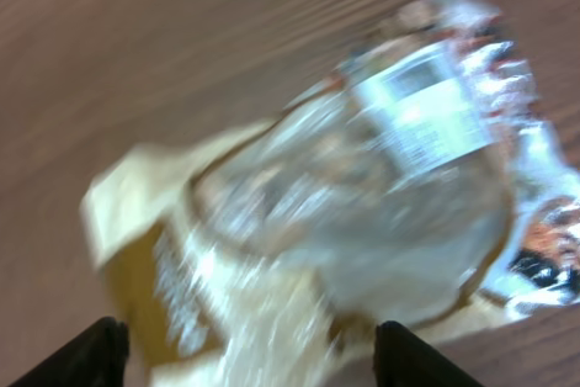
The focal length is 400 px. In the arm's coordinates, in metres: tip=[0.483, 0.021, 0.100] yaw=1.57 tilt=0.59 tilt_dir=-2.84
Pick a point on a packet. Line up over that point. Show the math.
Packet: pixel (392, 205)
Spot straight below the gripper: (298, 294)
Error right in the picture ≈ 0.043 m
Error up in the picture ≈ 0.041 m
Picture right, in the arm's axes = (cos(yaw), sin(yaw)) = (cos(1.57), sin(1.57)) = (0.001, 1.000)
Picture up, in the arm's axes = (-sin(yaw), cos(yaw)) = (-1.000, 0.001)
Move = error right × picture right + error up × picture up = 0.043 × (0.001, 1.000) + 0.041 × (-1.000, 0.001) = (-0.041, 0.043) m
Goal = tip + move = (0.483, 0.021) + (-0.041, 0.043) = (0.442, 0.064) m
Distance to move = √((-0.041)² + 0.043²) = 0.059 m
Lined up before moving (within 0.02 m)? 0.059 ≥ 0.02, so no
